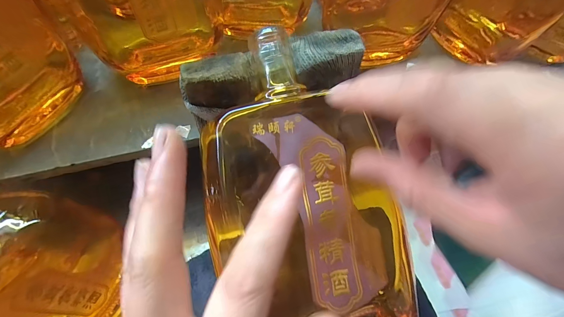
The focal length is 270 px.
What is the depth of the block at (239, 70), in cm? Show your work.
Edges: (182, 99), (362, 41)
True size ≈ 12.3 cm
Size in the image = √((362 − 182)² + (99 − 41)²) = 189 px
Depth = focal length × true size / size in the image = 270 × 12.3 / 189 = 17.6 cm
